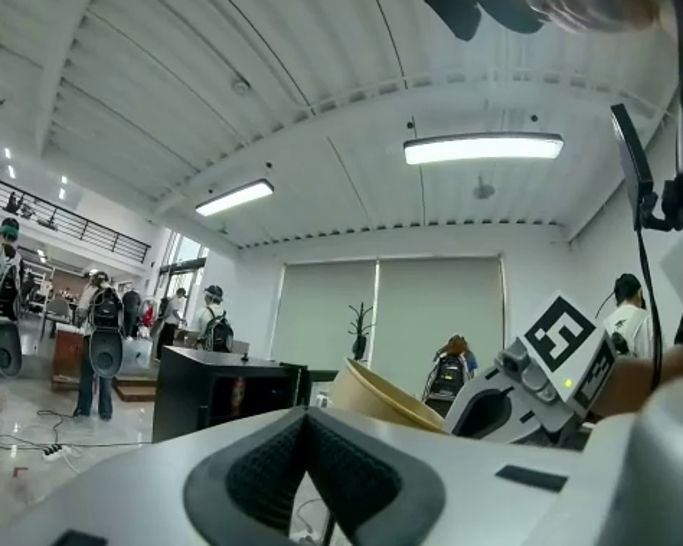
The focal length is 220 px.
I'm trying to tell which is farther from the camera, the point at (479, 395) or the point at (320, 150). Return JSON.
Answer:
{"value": "point at (320, 150)"}
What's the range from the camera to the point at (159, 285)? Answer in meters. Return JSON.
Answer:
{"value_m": 3.99}
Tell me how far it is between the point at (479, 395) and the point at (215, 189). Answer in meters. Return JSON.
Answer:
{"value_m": 3.02}
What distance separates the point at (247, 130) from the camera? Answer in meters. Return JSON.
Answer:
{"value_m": 1.66}
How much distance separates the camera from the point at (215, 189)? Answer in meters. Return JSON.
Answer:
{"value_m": 2.38}
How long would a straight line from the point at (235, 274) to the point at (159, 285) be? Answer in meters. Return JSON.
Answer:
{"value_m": 2.21}
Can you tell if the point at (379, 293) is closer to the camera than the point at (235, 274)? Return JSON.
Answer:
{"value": true}
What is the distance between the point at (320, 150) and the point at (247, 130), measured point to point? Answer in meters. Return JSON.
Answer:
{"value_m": 0.68}
